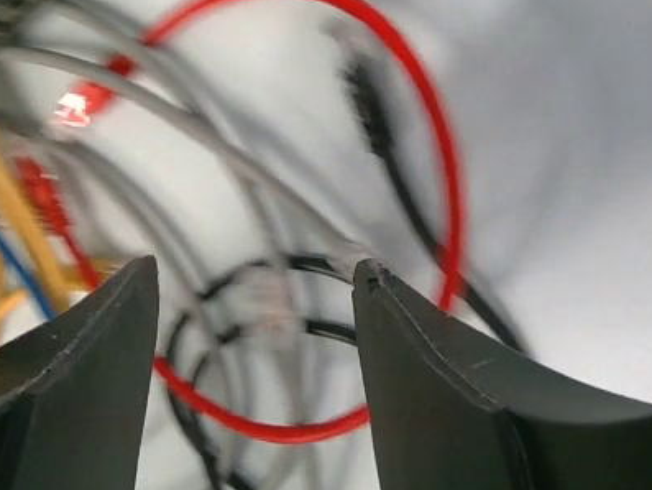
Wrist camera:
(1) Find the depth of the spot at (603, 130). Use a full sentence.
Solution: The image puts the spot at (603, 130) at a depth of 18.8 cm.
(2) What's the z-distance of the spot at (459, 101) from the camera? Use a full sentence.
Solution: The z-distance from the camera to the spot at (459, 101) is 19.8 cm.
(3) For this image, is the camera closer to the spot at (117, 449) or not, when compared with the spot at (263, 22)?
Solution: Yep.
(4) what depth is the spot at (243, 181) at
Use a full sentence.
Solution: The spot at (243, 181) lies at roughly 22.9 cm from the camera.
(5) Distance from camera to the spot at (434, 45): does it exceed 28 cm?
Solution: Nope.
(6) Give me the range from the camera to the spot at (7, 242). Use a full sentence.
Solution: Looking through the camera, the spot at (7, 242) is about 25.9 cm away.
